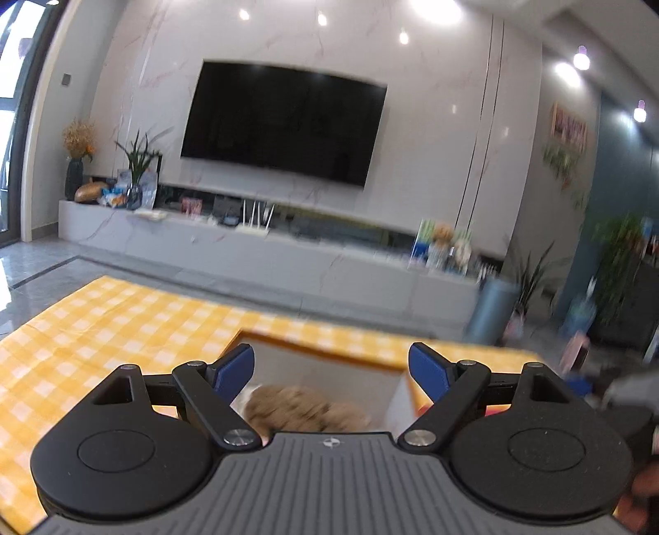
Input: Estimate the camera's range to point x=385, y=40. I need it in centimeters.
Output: 156.7
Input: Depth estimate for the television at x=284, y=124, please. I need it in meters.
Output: 1.667
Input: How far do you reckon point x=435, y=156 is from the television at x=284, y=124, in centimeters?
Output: 97.3
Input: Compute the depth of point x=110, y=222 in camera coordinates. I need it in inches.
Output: 66.8
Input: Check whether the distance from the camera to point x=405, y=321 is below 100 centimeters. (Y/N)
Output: N.
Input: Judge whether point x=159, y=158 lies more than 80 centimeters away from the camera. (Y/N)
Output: Y.
